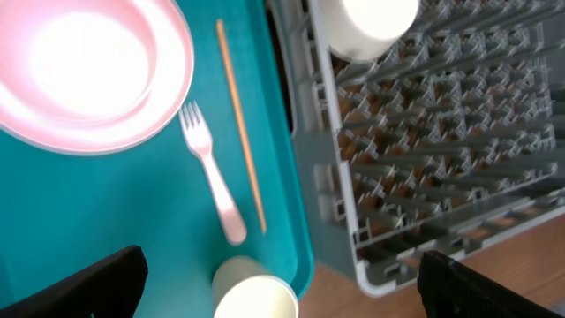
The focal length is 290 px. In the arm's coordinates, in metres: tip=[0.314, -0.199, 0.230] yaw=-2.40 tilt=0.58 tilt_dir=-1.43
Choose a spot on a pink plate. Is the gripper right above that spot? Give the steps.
Pink plate: pixel (97, 61)
Spot straight below the gripper: (206, 192)
Gap right in the image ≈ -0.105 m
Gap up in the image ≈ 0.127 m
Image right, in the arm's axes = (cos(yaw), sin(yaw)) = (cos(-2.40), sin(-2.40)) = (-0.737, -0.675)
Image up, in the arm's axes = (-sin(yaw), cos(yaw)) = (0.675, -0.737)
Move = gap right × image right + gap up × image up = -0.105 × (-0.737, -0.675) + 0.127 × (0.675, -0.737) = (0.163, -0.023) m
New position = tip + move = (0.314, -0.199) + (0.163, -0.023) = (0.477, -0.222) m
Distance to move = √(0.163² + (-0.023)²) = 0.165 m
Lined up (within 0.02 m)? 0.165 ≥ 0.02, so no
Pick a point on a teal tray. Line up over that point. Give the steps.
Teal tray: pixel (86, 206)
Spot straight below the gripper: (206, 192)
Gap right in the image ≈ -0.112 m
Gap up in the image ≈ -0.011 m
Image right, in the arm's axes = (cos(yaw), sin(yaw)) = (cos(-2.40), sin(-2.40)) = (-0.737, -0.675)
Image up, in the arm's axes = (-sin(yaw), cos(yaw)) = (0.675, -0.737)
Move = gap right × image right + gap up × image up = -0.112 × (-0.737, -0.675) + (-0.011) × (0.675, -0.737) = (0.075, 0.084) m
New position = tip + move = (0.314, -0.199) + (0.075, 0.084) = (0.389, -0.115) m
Distance to move = √(0.075² + 0.084²) = 0.113 m
Lined up before the move (within 0.02 m)? 0.113 ≥ 0.02, so no
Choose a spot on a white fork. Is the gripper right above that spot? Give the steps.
White fork: pixel (192, 123)
Spot straight below the gripper: (206, 192)
Gap right in the image ≈ -0.016 m
Gap up in the image ≈ 0.073 m
Image right, in the arm's axes = (cos(yaw), sin(yaw)) = (cos(-2.40), sin(-2.40)) = (-0.737, -0.675)
Image up, in the arm's axes = (-sin(yaw), cos(yaw)) = (0.675, -0.737)
Move = gap right × image right + gap up × image up = -0.016 × (-0.737, -0.675) + 0.073 × (0.675, -0.737) = (0.061, -0.043) m
New position = tip + move = (0.314, -0.199) + (0.061, -0.043) = (0.375, -0.242) m
Distance to move = √(0.061² + (-0.043)²) = 0.075 m
Lined up (within 0.02 m)? 0.075 ≥ 0.02, so no
